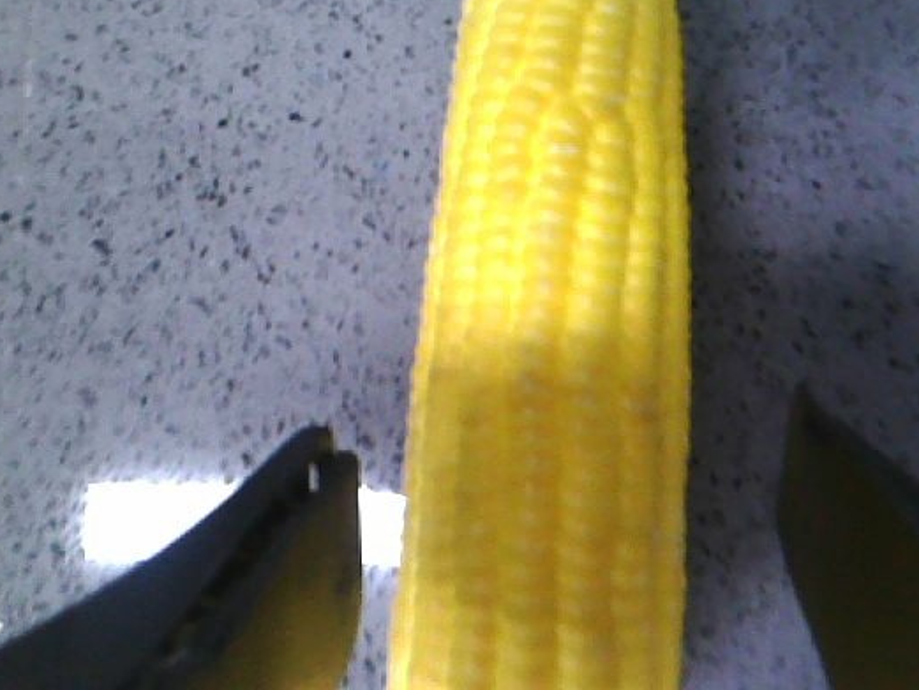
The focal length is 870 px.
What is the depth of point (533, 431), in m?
0.136
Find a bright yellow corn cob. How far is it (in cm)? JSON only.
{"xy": [547, 465], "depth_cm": 13.5}
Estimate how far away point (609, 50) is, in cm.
14.6
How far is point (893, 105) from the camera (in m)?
0.185
